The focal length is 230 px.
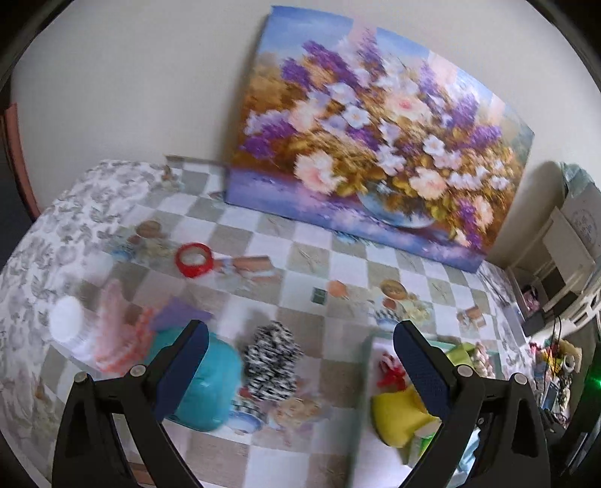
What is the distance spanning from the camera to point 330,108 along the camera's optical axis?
0.312m

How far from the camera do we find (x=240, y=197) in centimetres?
40.4

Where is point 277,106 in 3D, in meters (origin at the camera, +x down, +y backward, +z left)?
(-0.245, -0.316, 0.035)

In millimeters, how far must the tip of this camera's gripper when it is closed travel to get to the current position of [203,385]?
98

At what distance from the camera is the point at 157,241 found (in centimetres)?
32.5

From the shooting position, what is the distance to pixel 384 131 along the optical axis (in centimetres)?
32.2

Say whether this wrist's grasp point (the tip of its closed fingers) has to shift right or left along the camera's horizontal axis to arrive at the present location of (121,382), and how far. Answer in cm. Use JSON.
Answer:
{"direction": "left", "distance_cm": 6.2}

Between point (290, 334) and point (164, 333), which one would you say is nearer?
point (164, 333)

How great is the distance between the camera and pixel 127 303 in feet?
0.812

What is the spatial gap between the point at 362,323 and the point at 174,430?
0.925 feet

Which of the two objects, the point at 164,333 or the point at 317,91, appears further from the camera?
the point at 317,91

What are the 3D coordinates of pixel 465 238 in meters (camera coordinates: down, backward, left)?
(-0.041, -0.405, -0.359)

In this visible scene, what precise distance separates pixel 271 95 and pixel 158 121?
12.10 inches

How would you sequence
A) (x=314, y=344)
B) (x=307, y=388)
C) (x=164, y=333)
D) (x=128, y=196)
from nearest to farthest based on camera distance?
(x=164, y=333), (x=307, y=388), (x=314, y=344), (x=128, y=196)

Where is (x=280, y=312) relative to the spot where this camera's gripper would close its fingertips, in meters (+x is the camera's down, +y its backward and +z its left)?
(0.038, -0.169, 0.025)

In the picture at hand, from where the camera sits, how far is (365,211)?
15.77 inches

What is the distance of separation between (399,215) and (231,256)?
1.000 ft

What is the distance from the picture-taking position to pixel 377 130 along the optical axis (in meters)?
0.323

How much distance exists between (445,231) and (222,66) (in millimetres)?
560

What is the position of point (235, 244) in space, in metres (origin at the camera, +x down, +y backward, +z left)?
(-0.020, -0.356, 0.101)

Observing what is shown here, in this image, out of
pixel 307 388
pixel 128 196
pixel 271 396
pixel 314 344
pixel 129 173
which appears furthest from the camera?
pixel 129 173

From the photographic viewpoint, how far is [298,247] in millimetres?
380

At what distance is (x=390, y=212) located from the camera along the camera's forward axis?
39.6 cm

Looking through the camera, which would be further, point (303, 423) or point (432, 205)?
point (432, 205)

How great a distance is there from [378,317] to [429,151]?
0.979 feet

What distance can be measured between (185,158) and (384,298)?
46.6 cm

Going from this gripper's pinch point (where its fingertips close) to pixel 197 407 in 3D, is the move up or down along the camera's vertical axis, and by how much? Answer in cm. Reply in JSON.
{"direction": "down", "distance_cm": 7.8}
